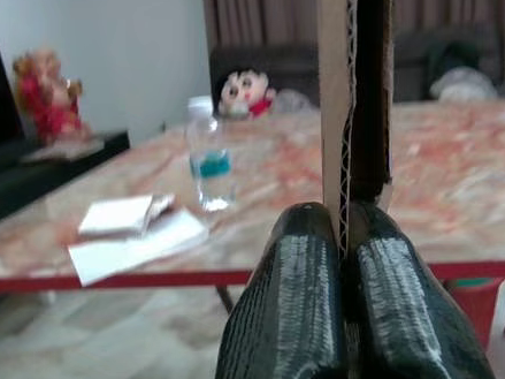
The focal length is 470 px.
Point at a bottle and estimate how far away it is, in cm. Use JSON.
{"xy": [211, 163], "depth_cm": 55.0}
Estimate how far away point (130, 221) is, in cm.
52.5
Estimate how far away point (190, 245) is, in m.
0.497
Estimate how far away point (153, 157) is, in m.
0.907
